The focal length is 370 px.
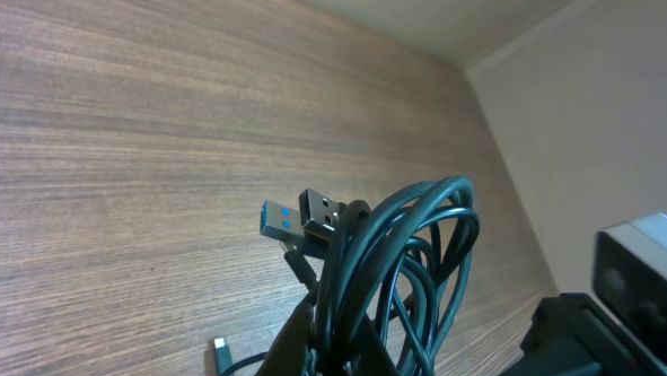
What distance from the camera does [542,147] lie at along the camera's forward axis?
2.517 feet

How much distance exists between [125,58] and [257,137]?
0.131 meters

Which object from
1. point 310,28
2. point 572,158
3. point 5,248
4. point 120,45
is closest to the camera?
point 5,248

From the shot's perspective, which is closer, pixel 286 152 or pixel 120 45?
pixel 120 45

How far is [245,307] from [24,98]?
0.216m

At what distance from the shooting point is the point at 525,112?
79.1cm

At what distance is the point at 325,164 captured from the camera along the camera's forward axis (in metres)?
0.422

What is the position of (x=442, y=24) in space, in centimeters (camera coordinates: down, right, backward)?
(-30.6, 20.4, -68.7)

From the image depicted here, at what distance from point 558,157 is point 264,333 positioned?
708 millimetres

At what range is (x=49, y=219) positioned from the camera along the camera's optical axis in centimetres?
23.0

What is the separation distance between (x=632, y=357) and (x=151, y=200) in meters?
0.301

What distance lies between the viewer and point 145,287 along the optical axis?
0.826 ft

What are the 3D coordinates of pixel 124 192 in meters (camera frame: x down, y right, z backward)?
(0.003, -0.154, -0.267)

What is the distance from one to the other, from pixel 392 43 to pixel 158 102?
468mm

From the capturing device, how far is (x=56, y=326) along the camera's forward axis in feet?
0.697

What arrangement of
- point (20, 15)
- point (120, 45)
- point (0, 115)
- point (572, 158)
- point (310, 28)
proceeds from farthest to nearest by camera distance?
point (572, 158) > point (310, 28) > point (120, 45) > point (20, 15) > point (0, 115)

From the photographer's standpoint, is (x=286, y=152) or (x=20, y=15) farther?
(x=286, y=152)

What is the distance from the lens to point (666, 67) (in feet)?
2.098

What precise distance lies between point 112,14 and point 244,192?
191 mm

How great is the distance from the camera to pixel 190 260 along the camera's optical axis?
11.00 inches

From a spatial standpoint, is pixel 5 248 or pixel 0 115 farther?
pixel 0 115

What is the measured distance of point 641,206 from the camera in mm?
654

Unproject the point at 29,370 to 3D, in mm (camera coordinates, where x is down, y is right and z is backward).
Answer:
(101, -168, -198)
